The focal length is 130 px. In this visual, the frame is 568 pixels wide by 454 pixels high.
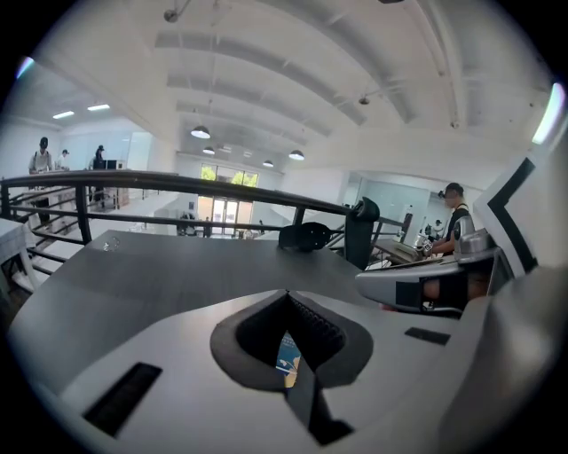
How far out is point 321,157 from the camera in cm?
501.1

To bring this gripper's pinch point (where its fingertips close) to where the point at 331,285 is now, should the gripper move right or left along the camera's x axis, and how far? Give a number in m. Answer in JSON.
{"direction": "right", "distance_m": 0.159}

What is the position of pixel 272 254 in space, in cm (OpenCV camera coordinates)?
(-6.1, 13.4, 60.7)

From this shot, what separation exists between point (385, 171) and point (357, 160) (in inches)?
40.90

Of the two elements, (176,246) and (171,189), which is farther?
(171,189)

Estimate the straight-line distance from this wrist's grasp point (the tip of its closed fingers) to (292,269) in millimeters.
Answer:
425

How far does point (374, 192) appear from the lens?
4.935 meters

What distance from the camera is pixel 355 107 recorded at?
2808 mm

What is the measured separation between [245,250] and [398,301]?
564mm

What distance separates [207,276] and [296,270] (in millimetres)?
321

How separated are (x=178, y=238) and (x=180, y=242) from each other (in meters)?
0.048

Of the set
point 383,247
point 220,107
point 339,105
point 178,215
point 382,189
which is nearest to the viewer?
point 383,247

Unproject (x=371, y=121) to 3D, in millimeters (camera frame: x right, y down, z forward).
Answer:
(2600, -3158, 3094)

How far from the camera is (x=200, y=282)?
32.2cm

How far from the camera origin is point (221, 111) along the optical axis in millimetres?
3701

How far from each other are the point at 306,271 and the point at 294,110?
5102 millimetres

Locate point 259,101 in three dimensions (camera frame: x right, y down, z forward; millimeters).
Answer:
(-822, -3835, 3254)

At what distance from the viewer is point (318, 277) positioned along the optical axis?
49.4 cm

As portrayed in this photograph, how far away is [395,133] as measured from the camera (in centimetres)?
273.0

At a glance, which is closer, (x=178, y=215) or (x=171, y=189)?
(x=171, y=189)

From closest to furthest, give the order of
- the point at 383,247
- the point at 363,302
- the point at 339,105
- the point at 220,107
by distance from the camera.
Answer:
the point at 363,302, the point at 383,247, the point at 339,105, the point at 220,107

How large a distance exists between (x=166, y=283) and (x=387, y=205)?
6109mm

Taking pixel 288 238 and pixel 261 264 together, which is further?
pixel 288 238

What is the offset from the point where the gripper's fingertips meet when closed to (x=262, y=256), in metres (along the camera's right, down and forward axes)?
(-0.110, 0.082, 0.452)

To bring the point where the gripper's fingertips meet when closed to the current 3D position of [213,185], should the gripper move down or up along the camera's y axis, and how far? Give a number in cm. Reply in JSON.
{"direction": "up", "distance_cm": 25.3}

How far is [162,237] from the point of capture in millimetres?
475

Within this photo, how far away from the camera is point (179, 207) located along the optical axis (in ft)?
19.677
